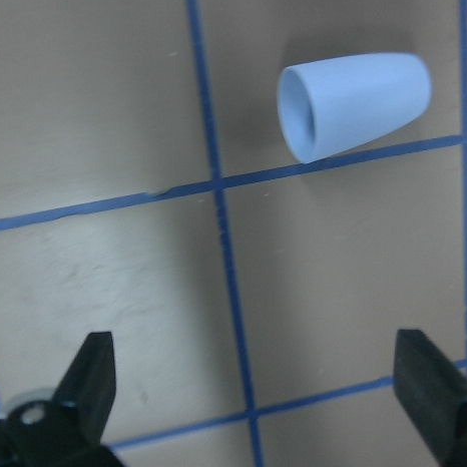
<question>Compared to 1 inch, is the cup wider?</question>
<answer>Yep.</answer>
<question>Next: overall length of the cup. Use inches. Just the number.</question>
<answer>4.8</answer>
